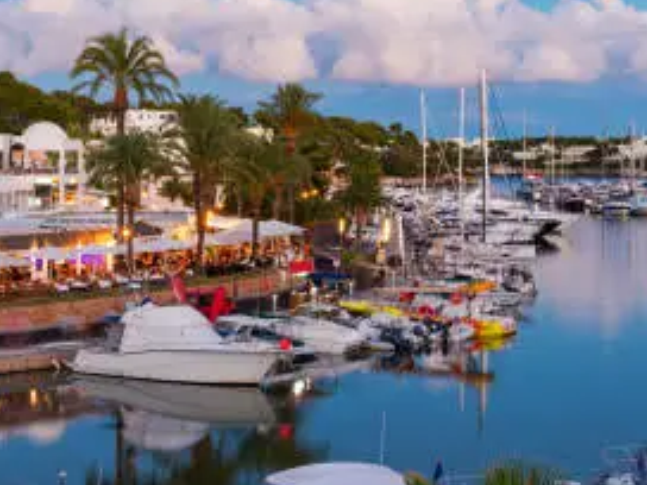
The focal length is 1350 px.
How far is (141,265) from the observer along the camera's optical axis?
69.7m

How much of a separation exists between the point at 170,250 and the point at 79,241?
481cm

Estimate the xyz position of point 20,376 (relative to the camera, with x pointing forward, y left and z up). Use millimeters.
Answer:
(48031, 10644, -4694)

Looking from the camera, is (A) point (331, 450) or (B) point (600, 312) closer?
(A) point (331, 450)

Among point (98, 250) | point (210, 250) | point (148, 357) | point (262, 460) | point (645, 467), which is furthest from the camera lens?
point (210, 250)

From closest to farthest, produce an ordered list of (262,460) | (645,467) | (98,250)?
(645,467)
(262,460)
(98,250)

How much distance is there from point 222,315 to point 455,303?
12018mm

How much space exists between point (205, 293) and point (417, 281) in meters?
15.4

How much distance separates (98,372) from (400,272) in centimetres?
3386

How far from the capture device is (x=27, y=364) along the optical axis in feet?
160

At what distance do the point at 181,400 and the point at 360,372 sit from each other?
27.9 ft

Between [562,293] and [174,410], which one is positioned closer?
[174,410]

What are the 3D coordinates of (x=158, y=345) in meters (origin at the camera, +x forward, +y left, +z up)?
(46.77, 5.67, -3.53)

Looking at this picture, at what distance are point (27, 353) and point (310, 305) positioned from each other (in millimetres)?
14987

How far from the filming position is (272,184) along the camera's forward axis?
78105 mm

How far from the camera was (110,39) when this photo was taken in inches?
2707

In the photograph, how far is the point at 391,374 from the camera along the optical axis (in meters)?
51.6

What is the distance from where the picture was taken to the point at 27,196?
77.0 meters

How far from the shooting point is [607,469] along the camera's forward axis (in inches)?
1382

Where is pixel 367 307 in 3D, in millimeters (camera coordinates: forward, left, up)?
(61450, -2003, -2952)

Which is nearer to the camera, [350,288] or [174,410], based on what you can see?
[174,410]

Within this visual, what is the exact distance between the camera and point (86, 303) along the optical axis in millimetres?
56481

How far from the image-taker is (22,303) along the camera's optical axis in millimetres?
54620
